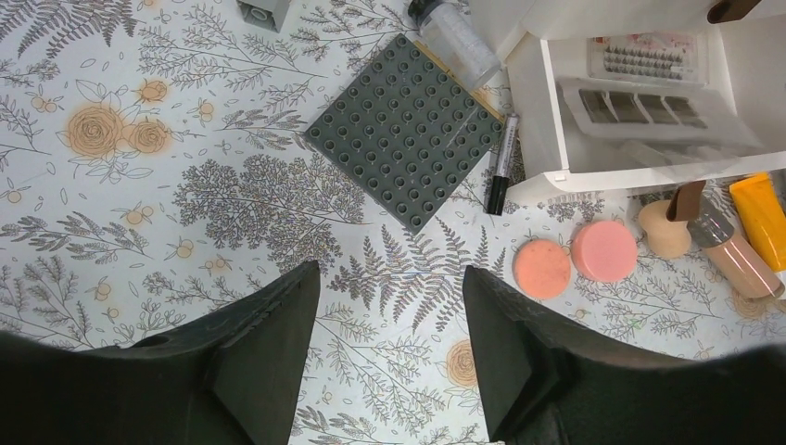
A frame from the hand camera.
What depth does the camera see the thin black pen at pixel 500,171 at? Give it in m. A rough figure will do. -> Estimated at 0.34 m.
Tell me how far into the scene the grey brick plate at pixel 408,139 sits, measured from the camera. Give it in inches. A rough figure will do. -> 13 in.
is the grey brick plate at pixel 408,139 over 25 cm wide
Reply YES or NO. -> NO
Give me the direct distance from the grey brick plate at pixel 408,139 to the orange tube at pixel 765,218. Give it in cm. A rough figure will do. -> Somewhere around 35 cm.
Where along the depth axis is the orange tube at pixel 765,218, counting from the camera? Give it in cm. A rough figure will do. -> 38 cm.
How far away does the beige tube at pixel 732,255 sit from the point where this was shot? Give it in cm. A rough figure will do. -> The depth is 36 cm.
